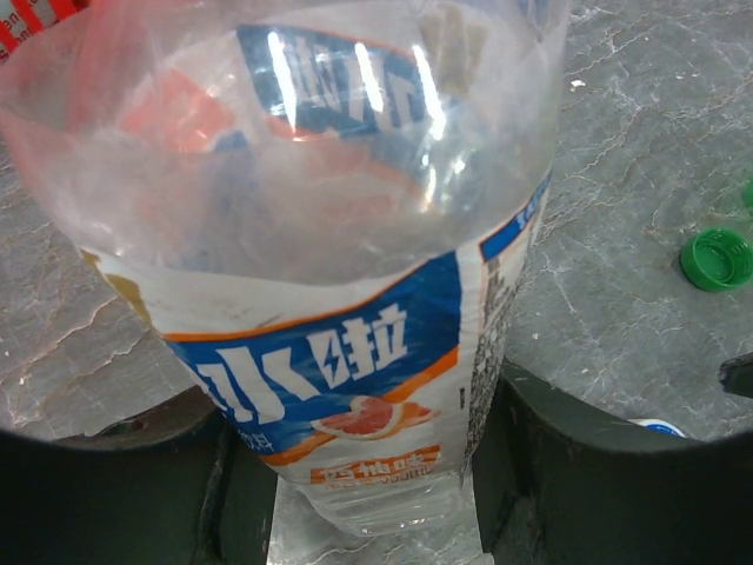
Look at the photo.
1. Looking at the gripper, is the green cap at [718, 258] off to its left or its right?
From what I can see, right.
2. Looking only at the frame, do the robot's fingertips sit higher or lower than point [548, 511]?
In the frame, the robot's fingertips appear higher than point [548, 511].
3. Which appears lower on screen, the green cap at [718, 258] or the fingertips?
In the frame, the fingertips appear lower than the green cap at [718, 258].
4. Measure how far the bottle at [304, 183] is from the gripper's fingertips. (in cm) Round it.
That's about 9 centimetres.
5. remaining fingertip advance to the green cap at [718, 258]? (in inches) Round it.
The green cap at [718, 258] is 3 inches ahead.
